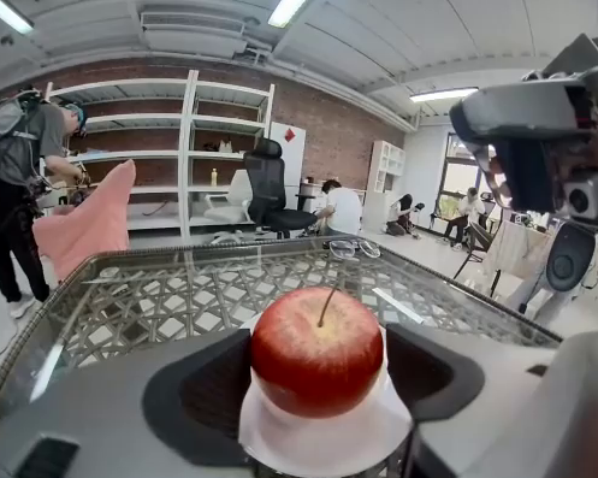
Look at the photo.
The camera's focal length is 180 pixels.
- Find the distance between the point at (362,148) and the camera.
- Roughly 342.8 centimetres from the viewpoint.
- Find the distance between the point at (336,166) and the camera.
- Roughly 327.0 centimetres from the viewpoint.
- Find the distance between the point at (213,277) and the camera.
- Roughly 24.2 centimetres from the viewpoint.
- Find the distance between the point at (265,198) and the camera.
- Roughly 131.3 centimetres from the viewpoint.
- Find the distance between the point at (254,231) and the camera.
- Roughly 210.0 centimetres from the viewpoint.
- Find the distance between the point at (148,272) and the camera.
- Roughly 22.3 centimetres from the viewpoint.
